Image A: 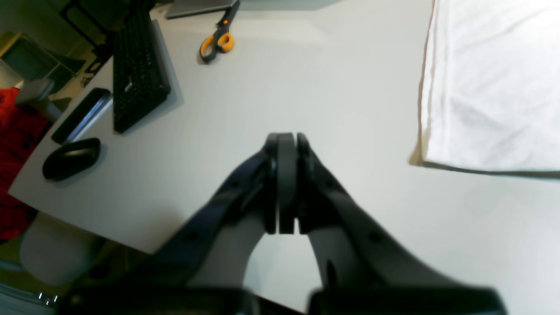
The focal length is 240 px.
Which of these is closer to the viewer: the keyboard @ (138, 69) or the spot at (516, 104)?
spot at (516, 104)

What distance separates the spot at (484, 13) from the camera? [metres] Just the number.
0.314

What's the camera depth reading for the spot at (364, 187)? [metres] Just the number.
0.248

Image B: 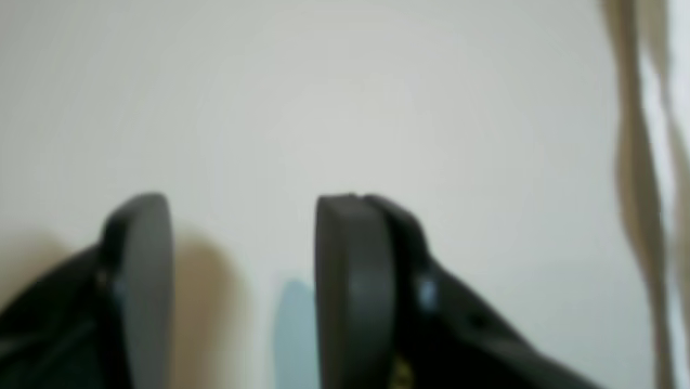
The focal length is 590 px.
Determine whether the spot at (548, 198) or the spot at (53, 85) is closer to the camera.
spot at (548, 198)

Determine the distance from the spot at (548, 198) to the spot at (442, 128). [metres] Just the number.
0.032

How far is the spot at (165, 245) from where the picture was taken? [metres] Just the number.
0.115

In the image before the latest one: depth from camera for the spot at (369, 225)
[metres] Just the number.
0.067

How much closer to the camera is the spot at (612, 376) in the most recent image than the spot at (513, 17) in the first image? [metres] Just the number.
0.152

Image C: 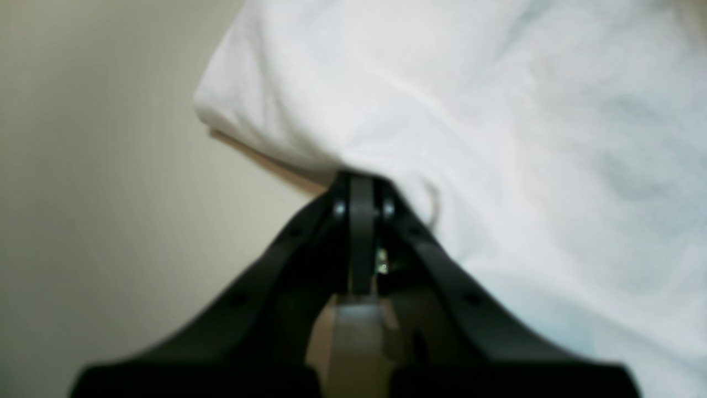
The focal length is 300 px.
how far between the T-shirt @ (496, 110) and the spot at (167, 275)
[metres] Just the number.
0.178

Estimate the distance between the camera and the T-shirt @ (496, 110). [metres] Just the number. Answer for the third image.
0.127

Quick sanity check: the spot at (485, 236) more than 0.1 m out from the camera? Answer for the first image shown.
Yes

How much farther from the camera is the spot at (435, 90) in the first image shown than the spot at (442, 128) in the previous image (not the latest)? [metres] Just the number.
0.117

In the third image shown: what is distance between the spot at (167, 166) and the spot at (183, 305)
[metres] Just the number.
0.073

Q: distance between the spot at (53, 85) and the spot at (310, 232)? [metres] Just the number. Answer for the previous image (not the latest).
0.105

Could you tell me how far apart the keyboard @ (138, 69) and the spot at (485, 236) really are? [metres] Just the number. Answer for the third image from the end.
0.608

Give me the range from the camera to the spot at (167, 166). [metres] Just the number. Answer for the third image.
0.157

